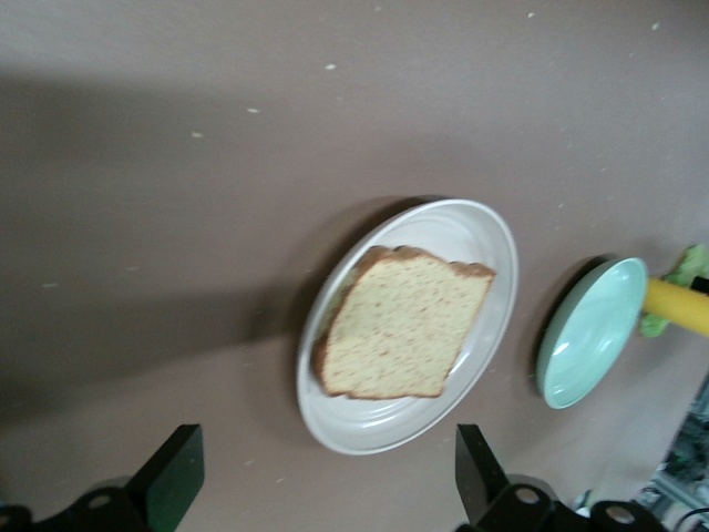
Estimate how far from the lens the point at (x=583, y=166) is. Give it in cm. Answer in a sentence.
Along the camera's viewing axis, the point at (x=583, y=166) is 40.1 centimetres out.
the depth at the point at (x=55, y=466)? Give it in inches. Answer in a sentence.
The point at (x=55, y=466) is at a depth of 8.5 inches.
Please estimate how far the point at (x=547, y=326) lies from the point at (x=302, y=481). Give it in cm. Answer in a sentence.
The vector from the point at (x=547, y=326) to the point at (x=302, y=481) has a length of 31.6 centimetres.
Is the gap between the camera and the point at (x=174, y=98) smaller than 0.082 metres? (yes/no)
no
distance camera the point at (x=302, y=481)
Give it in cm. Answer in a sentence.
The distance from the camera to the point at (x=302, y=481) is 33.7 centimetres.
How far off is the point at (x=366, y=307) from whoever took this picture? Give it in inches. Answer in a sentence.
The camera sees the point at (x=366, y=307) at a depth of 10.8 inches.
